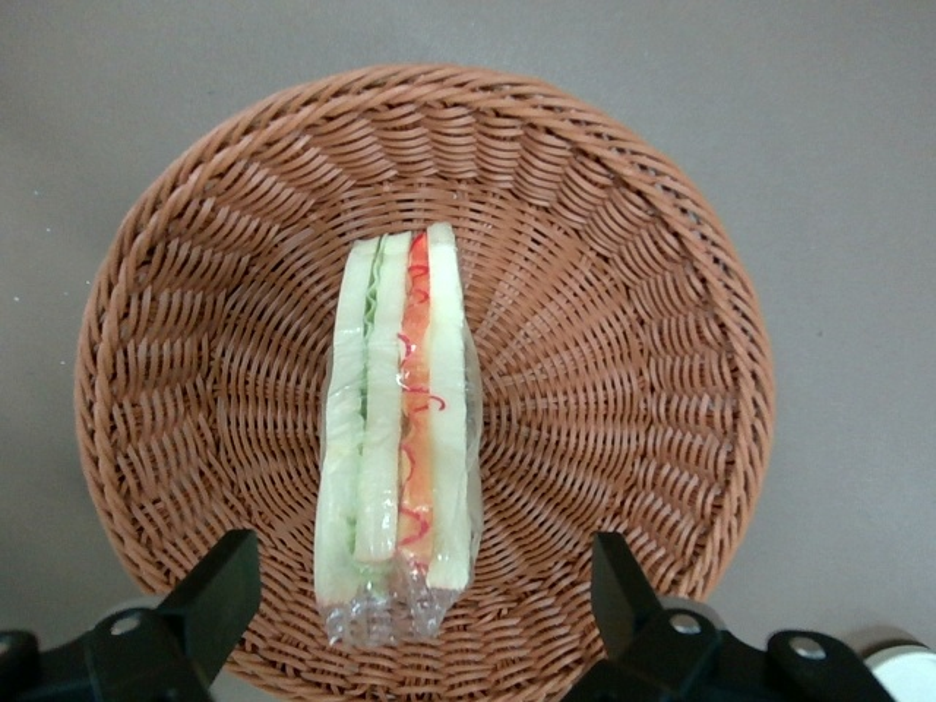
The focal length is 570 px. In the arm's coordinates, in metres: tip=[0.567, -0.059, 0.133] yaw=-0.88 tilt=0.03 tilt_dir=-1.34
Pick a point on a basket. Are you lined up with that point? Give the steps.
Basket: at (631, 366)
Where the gripper would land: (431, 521)
Error right in the picture ≈ 0.095 m
Error up in the picture ≈ 0.027 m
Picture right, in the arm's axes = (cos(yaw), sin(yaw)) = (cos(-0.88), sin(-0.88)) = (0.637, -0.771)
Picture up, in the arm's axes = (-sin(yaw), cos(yaw)) = (0.771, 0.637)
Move = error right × picture right + error up × picture up = 0.095 × (0.637, -0.771) + 0.027 × (0.771, 0.637) = (0.081, -0.056) m
Target = tip + move = (0.567, -0.059) + (0.081, -0.056) = (0.648, -0.115) m
Length of the move = √(0.081² + (-0.056)²) = 0.098 m
Lined up (within 0.02 m)? 0.098 ≥ 0.02, so no
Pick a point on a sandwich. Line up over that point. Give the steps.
Sandwich: at (399, 439)
Where the gripper would land: (431, 521)
Error right in the picture ≈ -0.010 m
Error up in the picture ≈ 0.021 m
Picture right, in the arm's axes = (cos(yaw), sin(yaw)) = (cos(-0.88), sin(-0.88)) = (0.637, -0.771)
Picture up, in the arm's axes = (-sin(yaw), cos(yaw)) = (0.771, 0.637)
Move = error right × picture right + error up × picture up = -0.010 × (0.637, -0.771) + 0.021 × (0.771, 0.637) = (0.010, 0.021) m
Target = tip + move = (0.567, -0.059) + (0.010, 0.021) = (0.577, -0.038) m
Length of the move = √(0.010² + 0.021²) = 0.023 m
Already lined up (within 0.02 m)? 0.023 ≥ 0.02, so no
